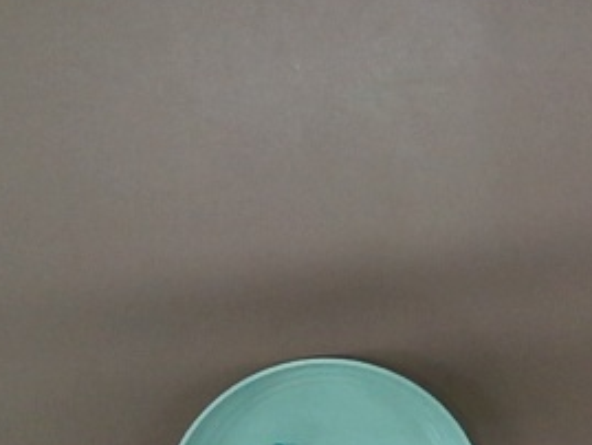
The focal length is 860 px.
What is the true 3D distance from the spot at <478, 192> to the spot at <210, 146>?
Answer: Measured point to point, the spot at <478, 192> and the spot at <210, 146> are 17.2 centimeters apart.
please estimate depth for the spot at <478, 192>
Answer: The photo places the spot at <478, 192> at a depth of 53.3 centimeters.
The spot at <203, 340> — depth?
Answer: The camera is separated from the spot at <203, 340> by 55.7 centimeters.
